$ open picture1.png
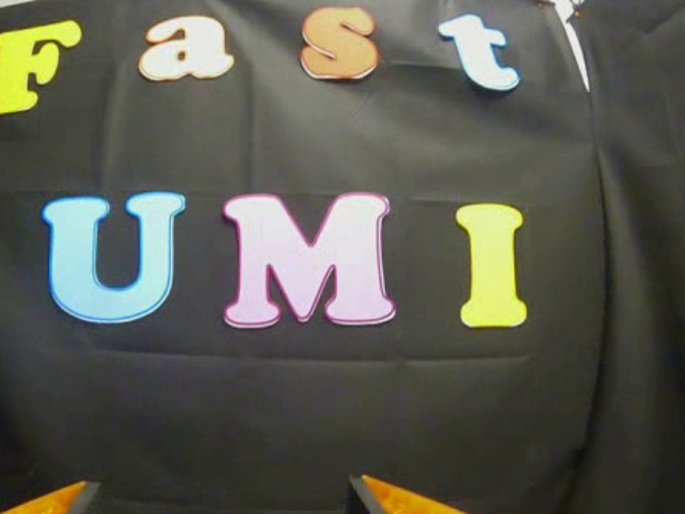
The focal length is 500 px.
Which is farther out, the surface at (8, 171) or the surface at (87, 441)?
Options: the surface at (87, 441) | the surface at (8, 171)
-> the surface at (8, 171)
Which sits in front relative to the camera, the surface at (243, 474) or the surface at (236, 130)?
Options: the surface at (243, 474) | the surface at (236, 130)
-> the surface at (243, 474)
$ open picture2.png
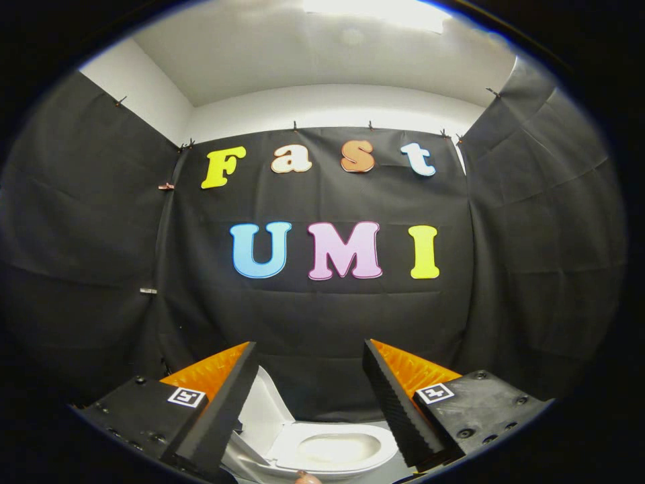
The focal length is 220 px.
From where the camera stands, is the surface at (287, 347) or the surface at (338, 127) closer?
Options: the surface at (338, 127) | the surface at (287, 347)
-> the surface at (287, 347)
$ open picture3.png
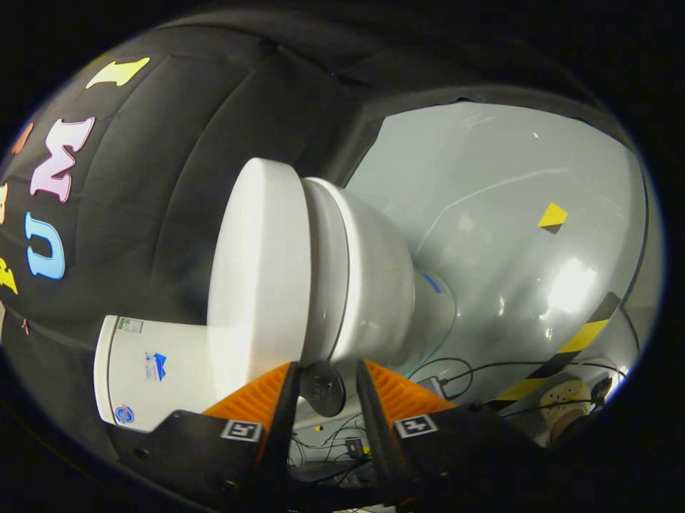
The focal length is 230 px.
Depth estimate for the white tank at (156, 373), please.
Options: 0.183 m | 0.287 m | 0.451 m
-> 0.287 m
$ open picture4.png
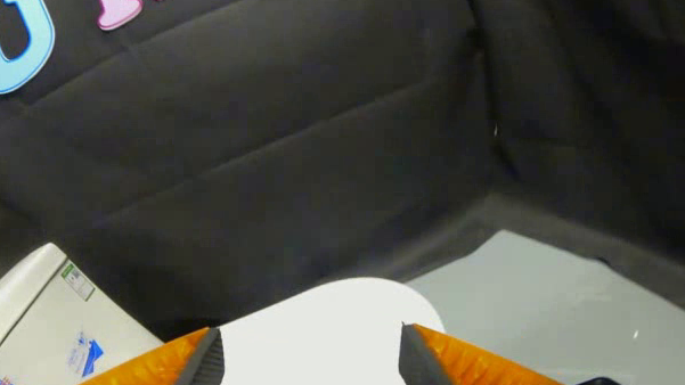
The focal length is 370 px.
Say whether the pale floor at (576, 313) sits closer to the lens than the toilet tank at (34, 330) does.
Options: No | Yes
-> No
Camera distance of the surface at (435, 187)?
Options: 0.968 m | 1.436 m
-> 0.968 m
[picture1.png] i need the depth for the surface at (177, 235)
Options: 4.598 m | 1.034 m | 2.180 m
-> 1.034 m
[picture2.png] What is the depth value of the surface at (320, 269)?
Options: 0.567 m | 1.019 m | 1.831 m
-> 1.019 m
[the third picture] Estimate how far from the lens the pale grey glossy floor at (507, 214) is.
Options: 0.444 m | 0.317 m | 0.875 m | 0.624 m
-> 0.317 m
